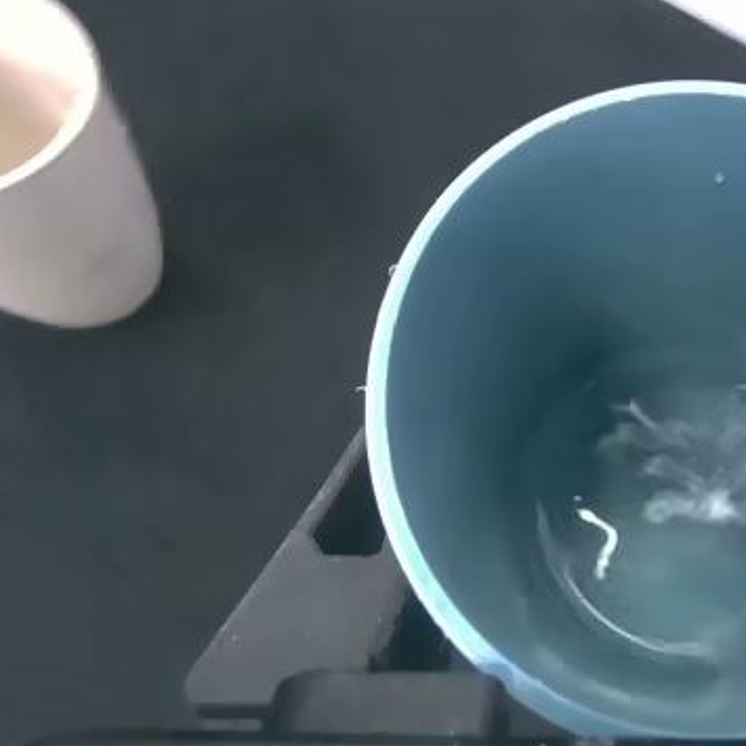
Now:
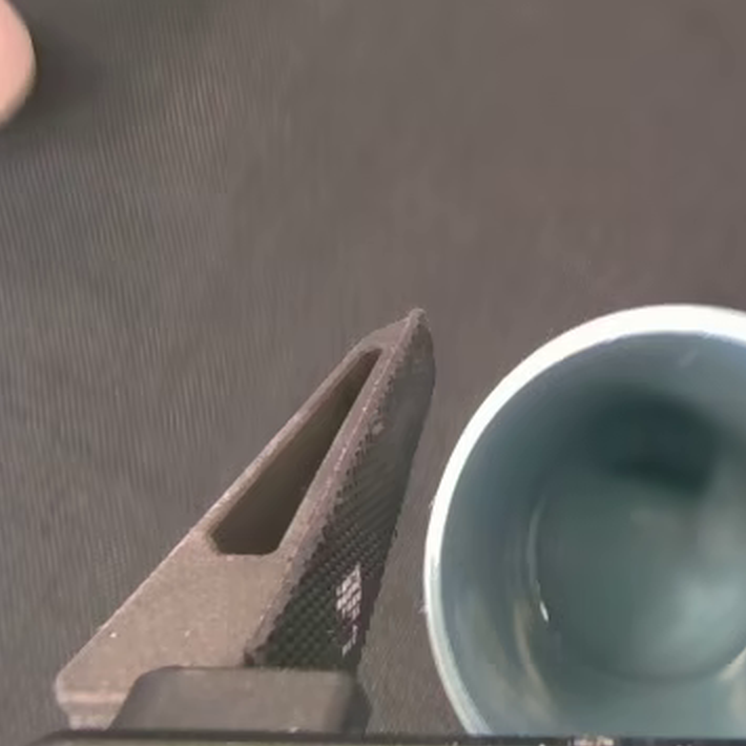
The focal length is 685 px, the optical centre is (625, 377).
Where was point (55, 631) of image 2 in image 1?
out of view
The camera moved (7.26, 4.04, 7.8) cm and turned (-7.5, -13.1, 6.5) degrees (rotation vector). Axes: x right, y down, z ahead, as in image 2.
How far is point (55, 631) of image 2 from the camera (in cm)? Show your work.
Same point in image 1: out of view, so can't triangulate
Depth ≈ 18.5 cm
